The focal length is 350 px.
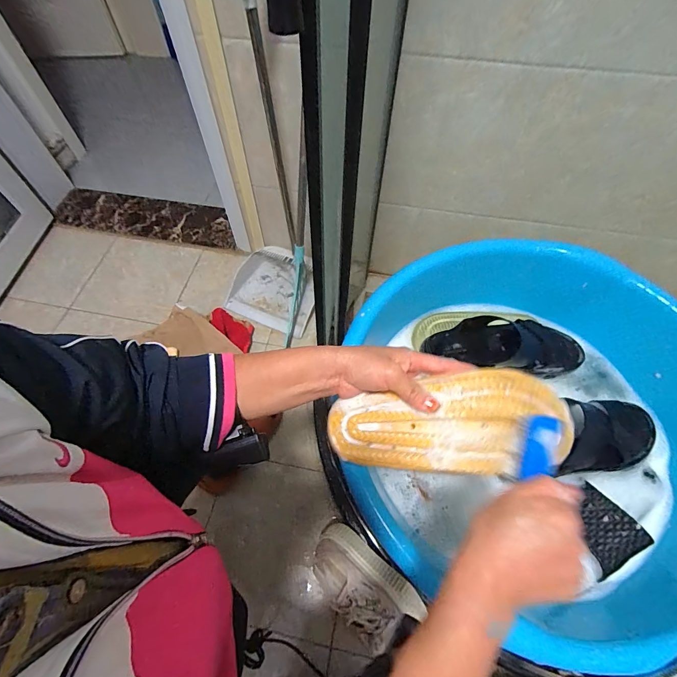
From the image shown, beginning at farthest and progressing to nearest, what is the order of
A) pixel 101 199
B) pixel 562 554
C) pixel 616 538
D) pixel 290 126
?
1. pixel 101 199
2. pixel 290 126
3. pixel 616 538
4. pixel 562 554

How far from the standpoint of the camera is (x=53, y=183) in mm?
1190

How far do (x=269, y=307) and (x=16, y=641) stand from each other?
931 mm

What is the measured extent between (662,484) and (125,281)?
1.348 metres

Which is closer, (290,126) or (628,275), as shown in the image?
(628,275)

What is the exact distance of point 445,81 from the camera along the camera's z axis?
652 millimetres

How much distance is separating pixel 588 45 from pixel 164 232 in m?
1.165

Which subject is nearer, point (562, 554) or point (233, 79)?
point (562, 554)

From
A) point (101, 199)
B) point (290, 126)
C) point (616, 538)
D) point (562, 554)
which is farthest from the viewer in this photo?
point (101, 199)

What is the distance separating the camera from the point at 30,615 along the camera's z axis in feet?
0.477

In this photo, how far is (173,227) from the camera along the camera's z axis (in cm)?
119.8

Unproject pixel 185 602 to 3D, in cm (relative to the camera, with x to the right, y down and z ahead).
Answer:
(-10.6, 18.3, 23.4)

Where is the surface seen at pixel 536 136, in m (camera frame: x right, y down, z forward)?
(0.380, -0.389, 0.708)

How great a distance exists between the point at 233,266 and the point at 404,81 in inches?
26.93

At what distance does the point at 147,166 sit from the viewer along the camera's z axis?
63.04 inches

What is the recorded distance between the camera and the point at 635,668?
1.199 ft

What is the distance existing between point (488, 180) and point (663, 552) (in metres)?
0.725

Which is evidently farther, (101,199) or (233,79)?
(101,199)

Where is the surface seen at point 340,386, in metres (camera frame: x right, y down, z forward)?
(0.001, 0.052, 0.375)

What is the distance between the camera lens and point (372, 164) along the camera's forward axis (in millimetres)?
732

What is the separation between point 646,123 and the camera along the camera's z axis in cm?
66.2

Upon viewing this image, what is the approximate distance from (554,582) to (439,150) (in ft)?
2.462

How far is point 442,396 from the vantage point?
356 mm
